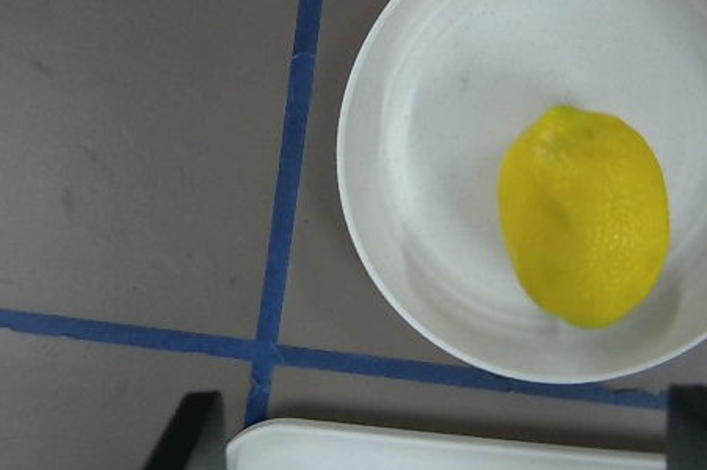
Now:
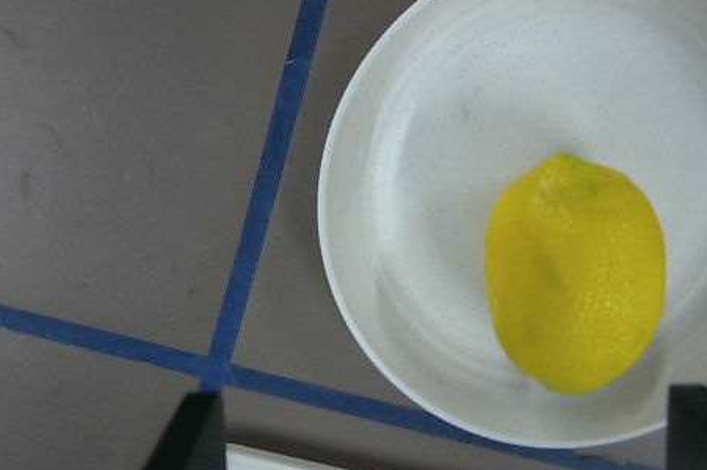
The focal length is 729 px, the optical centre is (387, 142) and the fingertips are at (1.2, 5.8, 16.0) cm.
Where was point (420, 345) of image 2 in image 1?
[452, 303]
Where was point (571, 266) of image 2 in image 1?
[578, 206]
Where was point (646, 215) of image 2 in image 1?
[643, 151]
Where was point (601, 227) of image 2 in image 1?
[601, 167]
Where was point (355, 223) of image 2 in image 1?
[375, 197]
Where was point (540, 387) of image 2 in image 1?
[567, 327]
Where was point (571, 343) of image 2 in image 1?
[588, 278]
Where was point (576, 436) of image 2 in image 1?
[606, 368]
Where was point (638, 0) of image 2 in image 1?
out of view
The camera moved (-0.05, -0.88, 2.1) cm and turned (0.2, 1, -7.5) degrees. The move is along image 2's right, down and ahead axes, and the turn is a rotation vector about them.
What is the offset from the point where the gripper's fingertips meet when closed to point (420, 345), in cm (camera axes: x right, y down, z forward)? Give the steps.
Match in image 1: (452, 303)
Lens distortion: small
With the camera's turn undone = (452, 303) rotated by (-0.2, -1, 7.5) degrees = (418, 312)
Shift in y = 312 − 345 = -33 px
Pixels from centre = 312 − 142 = 170 px
Depth = (focal length × move down − pixels from centre × move ahead) ÷ shift = (729 × (-0.88) − 170 × 2.1) ÷ (-33) = (-641.52 − 357) ÷ (-33) = -998.52 ÷ (-33) = 30.3 cm
Right of the camera = (x − centre x) × depth ÷ focal length = (420 − 387) × 30.3 ÷ 729 = 1.4 cm
Down from the camera = (y − centre y) × depth ÷ focal length = (345 − 142) × 30.3 ÷ 729 = 8.4 cm
From the fingertips = (right, down, depth) − fingertips = (1.4, 8.4, 30.3) − (1.2, 5.8, 16.0) = (0.2, 2.6, 14.3) cm
Between the fingers? no
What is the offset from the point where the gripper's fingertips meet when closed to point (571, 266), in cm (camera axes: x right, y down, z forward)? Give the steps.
Match in image 1: (578, 206)
Lens distortion: small
With the camera's turn undone = (578, 206) rotated by (-0.2, -1, 7.5) degrees = (554, 232)
Shift in y = 232 − 266 = -34 px
Pixels from centre = 232 − 142 = 90 px
Depth = (focal length × move down − pixels from centre × move ahead) ÷ shift = (729 × (-0.88) − 90 × 2.1) ÷ (-34) = (-641.52 − 189) ÷ (-34) = -830.52 ÷ (-34) = 24.4 cm
Right of the camera = (x − centre x) × depth ÷ focal length = (571 − 387) × 24.4 ÷ 729 = 6.2 cm
Down from the camera = (y − centre y) × depth ÷ focal length = (266 − 142) × 24.4 ÷ 729 = 4.2 cm
From the fingertips = (right, down, depth) − fingertips = (6.2, 4.2, 24.4) − (1.2, 5.8, 16.0) = (5.0, -1.6, 8.4) cm
Between the fingers? no
